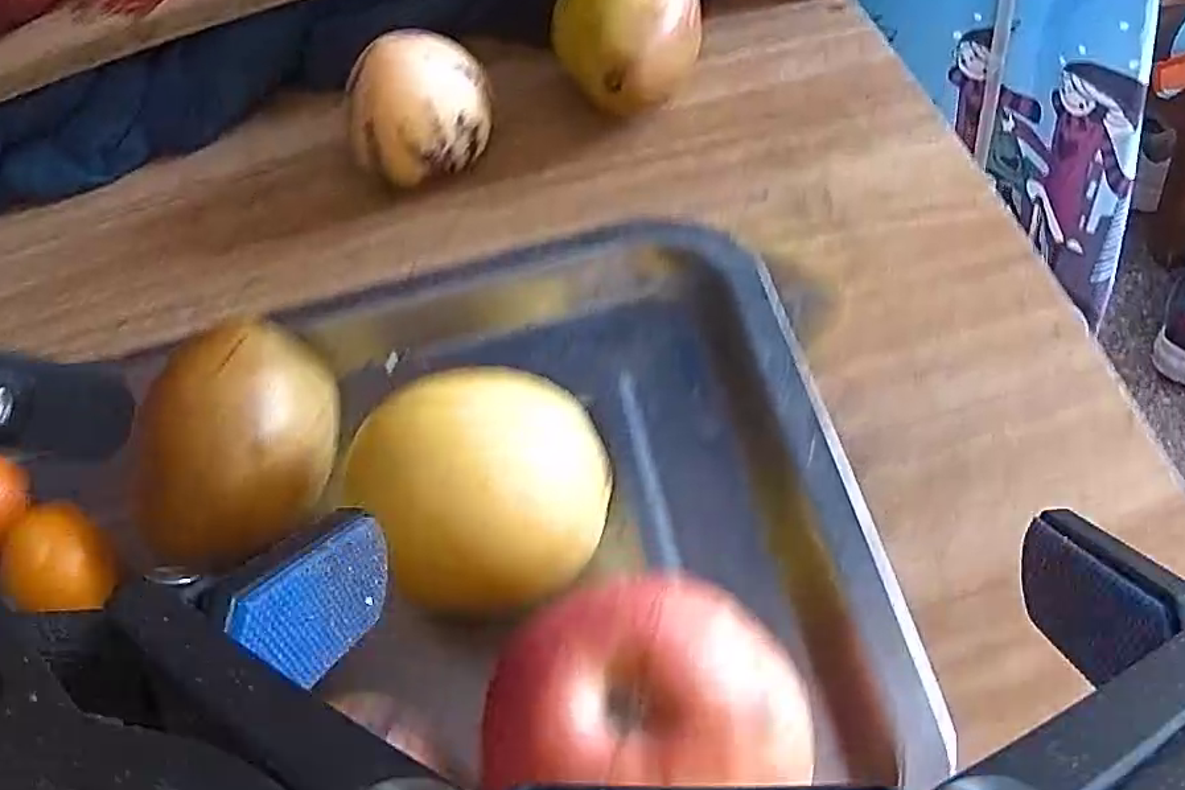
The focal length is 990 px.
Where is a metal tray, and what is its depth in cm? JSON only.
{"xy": [659, 320], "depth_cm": 28.4}
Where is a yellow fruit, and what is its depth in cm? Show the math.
Position in the image: (629, 4)
Opposite edges: (551, 31), (700, 31)
Apparent size = 700 - 551 = 149 px
Physical size ~ 5.3 cm
Depth = focal length * physical size / apparent size = 990 * 5.3 / 149 = 35.2 cm
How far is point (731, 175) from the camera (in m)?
0.327
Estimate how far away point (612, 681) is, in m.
0.159
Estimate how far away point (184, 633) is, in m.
0.076
